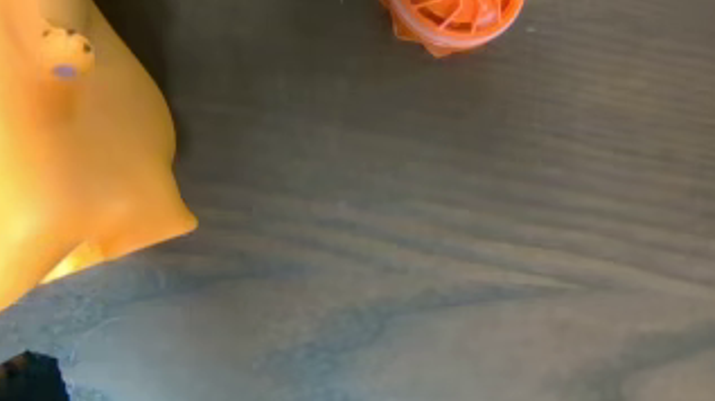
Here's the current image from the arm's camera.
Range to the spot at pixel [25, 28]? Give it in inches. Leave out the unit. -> 7
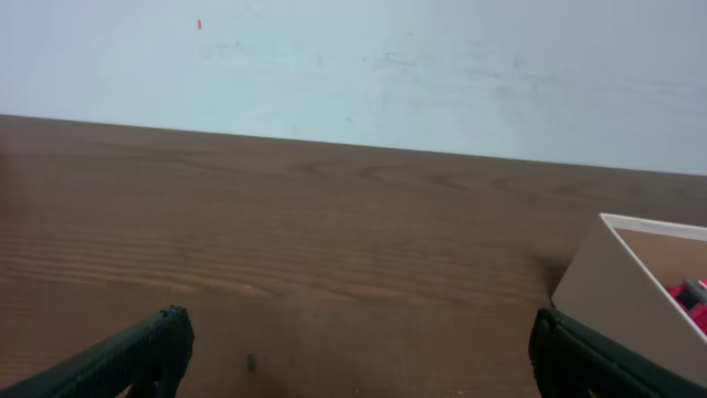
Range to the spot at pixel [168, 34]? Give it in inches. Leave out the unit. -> 21
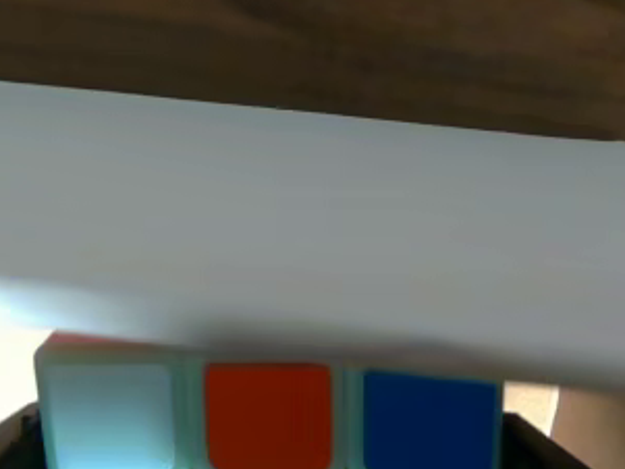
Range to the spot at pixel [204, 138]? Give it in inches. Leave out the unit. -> 4
